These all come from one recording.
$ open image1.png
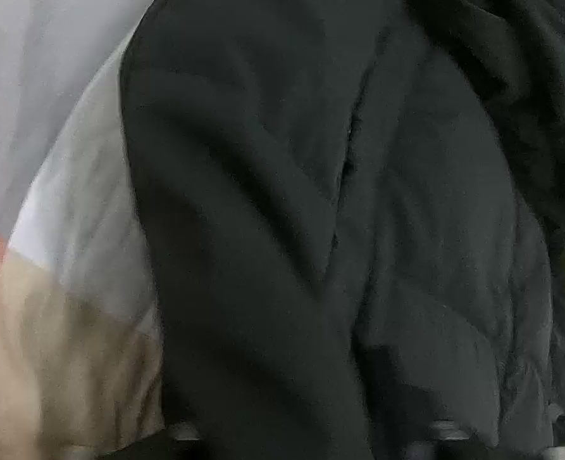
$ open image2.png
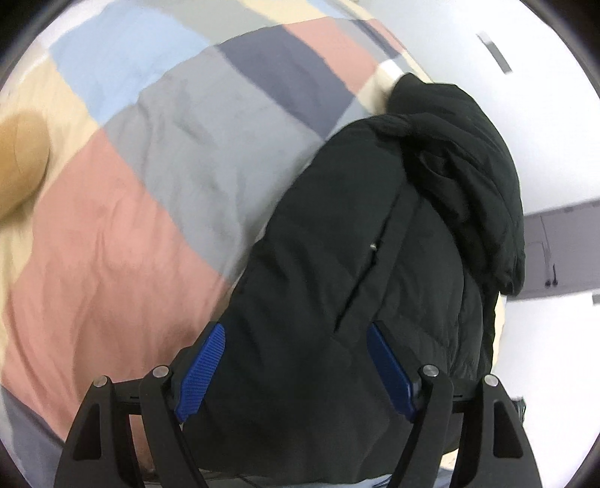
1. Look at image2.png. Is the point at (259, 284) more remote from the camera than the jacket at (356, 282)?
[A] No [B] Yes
A
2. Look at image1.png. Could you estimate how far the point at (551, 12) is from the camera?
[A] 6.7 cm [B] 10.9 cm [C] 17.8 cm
C
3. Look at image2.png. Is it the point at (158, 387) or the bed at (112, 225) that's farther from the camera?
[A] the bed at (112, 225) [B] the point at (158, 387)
A
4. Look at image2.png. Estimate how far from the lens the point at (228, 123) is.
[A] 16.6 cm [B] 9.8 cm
A
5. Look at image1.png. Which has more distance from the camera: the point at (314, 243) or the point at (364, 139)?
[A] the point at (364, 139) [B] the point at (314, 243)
A
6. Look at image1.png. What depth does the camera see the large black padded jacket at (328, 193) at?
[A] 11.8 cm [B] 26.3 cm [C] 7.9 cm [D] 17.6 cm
A
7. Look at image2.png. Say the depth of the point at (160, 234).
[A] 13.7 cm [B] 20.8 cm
A
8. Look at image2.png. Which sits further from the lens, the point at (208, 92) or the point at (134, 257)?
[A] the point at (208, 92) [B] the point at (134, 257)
A
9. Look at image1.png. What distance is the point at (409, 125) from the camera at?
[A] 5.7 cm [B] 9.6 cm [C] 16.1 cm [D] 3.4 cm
C
